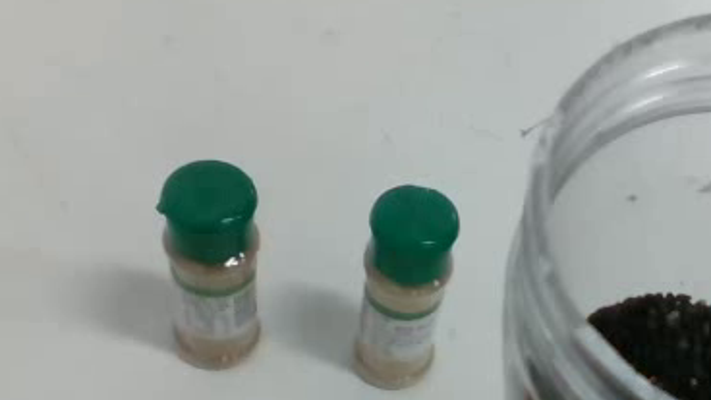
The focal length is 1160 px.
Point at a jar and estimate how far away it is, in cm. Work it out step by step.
Location: (211, 238)
Edges: (171, 266), (256, 262)
Size in pixels = √((256 - 171)² + (266 - 262)²) = 85 px
True size ≈ 3.3 cm
Distance = focal length · true size / size in pixels = 1160 · 3.3 / 85 = 45.0 cm
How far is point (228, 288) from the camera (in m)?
0.48
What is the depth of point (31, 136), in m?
0.58
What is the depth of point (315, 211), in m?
0.58
